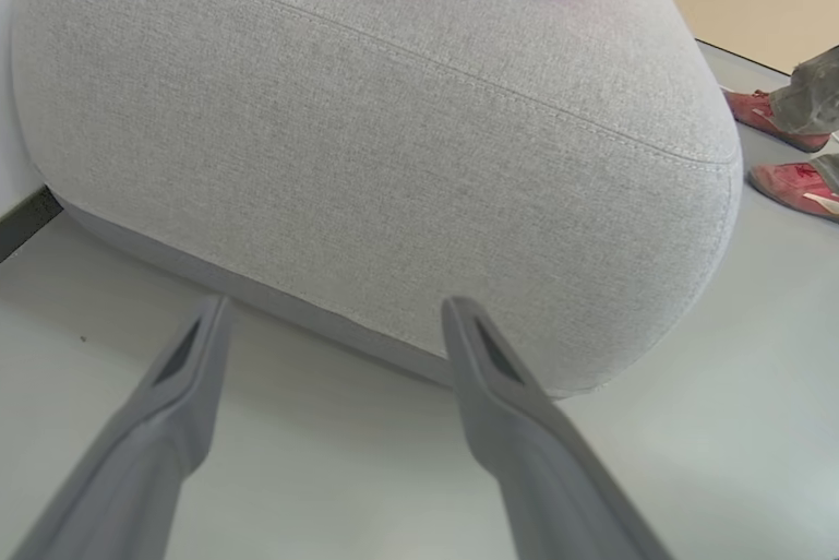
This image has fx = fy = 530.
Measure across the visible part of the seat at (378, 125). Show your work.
True size ≈ 51.2 cm
Opposite edges: (11, 60), (741, 190)
Apparent size = sqrt((741 - 11)^2 + (190 - 60)^2) = 741 px
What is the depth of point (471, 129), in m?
0.322
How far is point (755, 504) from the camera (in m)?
0.534
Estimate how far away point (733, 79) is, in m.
1.535
